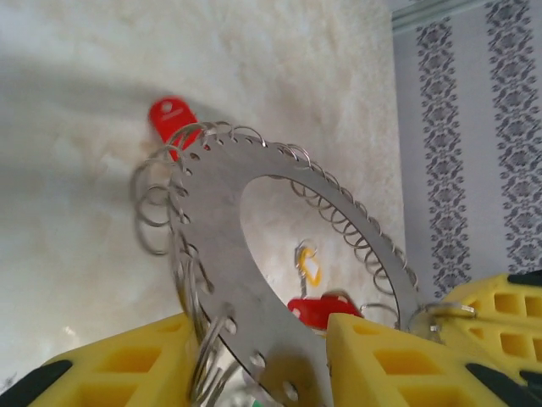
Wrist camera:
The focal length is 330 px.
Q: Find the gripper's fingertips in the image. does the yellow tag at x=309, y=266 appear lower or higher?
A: Higher
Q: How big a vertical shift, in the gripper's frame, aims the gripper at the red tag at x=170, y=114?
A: Up 1.4 inches
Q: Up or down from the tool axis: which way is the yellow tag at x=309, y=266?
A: Down
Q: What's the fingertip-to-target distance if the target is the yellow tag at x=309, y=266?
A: 9.4 inches
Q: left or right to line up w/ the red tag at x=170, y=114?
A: Left
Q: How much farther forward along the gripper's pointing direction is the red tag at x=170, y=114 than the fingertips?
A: 5.0 inches
